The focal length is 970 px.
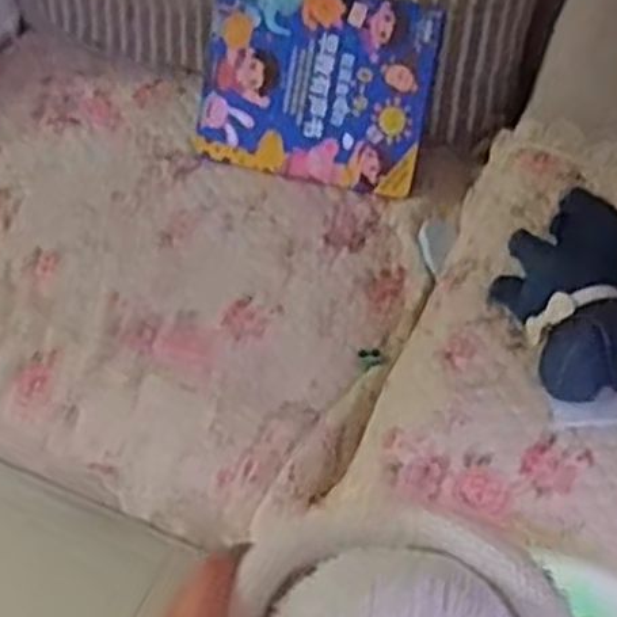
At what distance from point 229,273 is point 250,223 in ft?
0.288

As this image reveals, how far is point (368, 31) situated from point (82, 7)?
459 millimetres

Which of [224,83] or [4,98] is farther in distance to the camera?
[4,98]

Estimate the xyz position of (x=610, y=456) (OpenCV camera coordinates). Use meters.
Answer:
(0.297, 0.145, 0.926)

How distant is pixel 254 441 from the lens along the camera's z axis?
104.6 cm

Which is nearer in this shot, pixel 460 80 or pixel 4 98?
pixel 460 80

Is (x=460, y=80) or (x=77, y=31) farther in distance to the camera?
(x=77, y=31)

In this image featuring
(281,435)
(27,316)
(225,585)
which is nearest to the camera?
(225,585)

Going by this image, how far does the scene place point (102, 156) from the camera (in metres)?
1.320

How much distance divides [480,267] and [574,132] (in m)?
0.248

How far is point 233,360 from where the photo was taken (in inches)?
43.32

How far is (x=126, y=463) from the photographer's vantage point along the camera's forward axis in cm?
107.7

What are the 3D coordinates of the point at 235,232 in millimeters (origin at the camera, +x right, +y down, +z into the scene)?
(-91, -95, 1226)

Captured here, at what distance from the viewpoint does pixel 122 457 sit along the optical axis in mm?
1079

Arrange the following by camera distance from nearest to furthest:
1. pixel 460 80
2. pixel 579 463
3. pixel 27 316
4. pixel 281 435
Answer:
pixel 579 463, pixel 281 435, pixel 27 316, pixel 460 80

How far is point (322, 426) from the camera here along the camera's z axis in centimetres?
105.2

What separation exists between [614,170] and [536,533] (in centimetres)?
47.9

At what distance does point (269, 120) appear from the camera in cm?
127.9

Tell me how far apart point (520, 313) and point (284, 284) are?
294 millimetres

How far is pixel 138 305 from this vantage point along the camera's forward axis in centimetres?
114.5

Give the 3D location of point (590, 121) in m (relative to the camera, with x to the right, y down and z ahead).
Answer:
(0.350, -0.232, 1.184)

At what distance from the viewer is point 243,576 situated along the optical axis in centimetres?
43.2

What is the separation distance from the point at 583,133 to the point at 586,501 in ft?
1.622
